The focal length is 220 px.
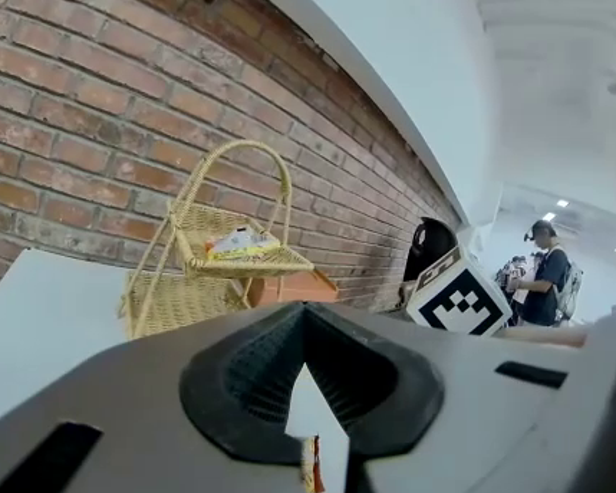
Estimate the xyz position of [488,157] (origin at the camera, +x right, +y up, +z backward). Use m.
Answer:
(1.923, 0.835, -1.770)

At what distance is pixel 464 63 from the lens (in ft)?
2.50

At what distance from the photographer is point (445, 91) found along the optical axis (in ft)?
2.33

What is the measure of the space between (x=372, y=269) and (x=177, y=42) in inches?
47.48

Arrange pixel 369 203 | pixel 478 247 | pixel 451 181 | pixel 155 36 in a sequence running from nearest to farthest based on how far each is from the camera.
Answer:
pixel 155 36
pixel 369 203
pixel 451 181
pixel 478 247

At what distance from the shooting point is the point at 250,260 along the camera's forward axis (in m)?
0.22

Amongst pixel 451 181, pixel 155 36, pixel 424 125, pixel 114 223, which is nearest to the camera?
pixel 155 36

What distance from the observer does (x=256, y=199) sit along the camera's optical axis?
21.53 inches

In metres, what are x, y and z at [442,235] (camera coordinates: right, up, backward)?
(0.587, 0.031, -0.869)

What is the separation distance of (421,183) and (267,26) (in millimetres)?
1147

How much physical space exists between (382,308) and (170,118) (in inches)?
64.31

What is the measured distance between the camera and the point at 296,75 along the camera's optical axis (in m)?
0.45

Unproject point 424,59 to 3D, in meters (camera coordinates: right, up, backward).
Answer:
(0.431, 0.636, -0.536)

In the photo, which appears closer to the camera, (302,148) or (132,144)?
(132,144)

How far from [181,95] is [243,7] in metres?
0.25

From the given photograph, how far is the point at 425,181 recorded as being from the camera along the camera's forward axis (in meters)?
1.21

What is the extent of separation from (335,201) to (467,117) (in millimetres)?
1085

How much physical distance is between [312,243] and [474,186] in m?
1.78

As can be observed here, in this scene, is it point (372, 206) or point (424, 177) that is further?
point (424, 177)

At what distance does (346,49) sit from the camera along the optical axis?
382 mm

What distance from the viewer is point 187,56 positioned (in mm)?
288

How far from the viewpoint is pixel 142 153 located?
333mm

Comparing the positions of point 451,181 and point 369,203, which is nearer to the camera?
point 369,203
